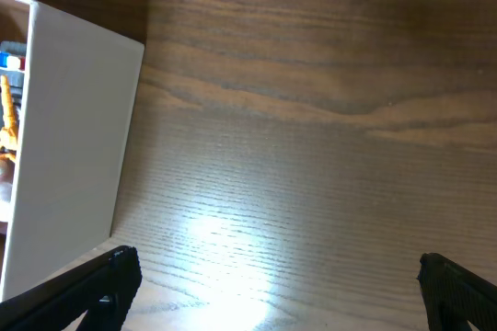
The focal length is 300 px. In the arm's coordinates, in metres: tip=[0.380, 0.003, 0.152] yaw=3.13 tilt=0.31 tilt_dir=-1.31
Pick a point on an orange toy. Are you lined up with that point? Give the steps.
Orange toy: at (8, 132)
Going straight down, the gripper lands at: (294, 179)
Offset right in the image: about -0.196 m
Offset up in the image: about 0.041 m
Image right, in the arm's axes = (cos(yaw), sin(yaw)) = (cos(3.13), sin(3.13)) = (-1.000, 0.012)
Image up, in the arm's axes = (-sin(yaw), cos(yaw)) = (-0.012, -1.000)
Move = offset right * image right + offset up * image up = -0.196 * (-1.000, 0.012) + 0.041 * (-0.012, -1.000) = (0.196, -0.043) m
New position = tip + move = (0.380, 0.003) + (0.196, -0.043) = (0.576, -0.040) m
Length of the move = sqrt(0.196^2 + (-0.043)^2) = 0.201 m
Lined up (within 0.02 m)? 0.201 >= 0.02, so no
